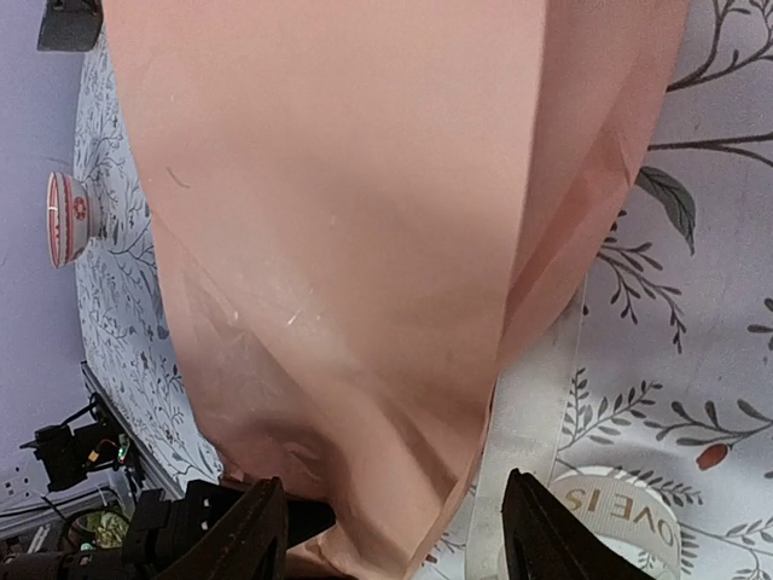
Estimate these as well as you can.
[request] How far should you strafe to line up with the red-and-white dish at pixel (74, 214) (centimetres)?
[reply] left: 33.8cm
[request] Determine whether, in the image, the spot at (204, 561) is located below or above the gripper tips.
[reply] below
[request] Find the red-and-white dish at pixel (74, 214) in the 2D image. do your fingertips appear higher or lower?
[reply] lower
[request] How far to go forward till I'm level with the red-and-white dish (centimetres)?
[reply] 28.8cm
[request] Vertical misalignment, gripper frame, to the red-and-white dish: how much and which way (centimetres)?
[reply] up: 1.0cm
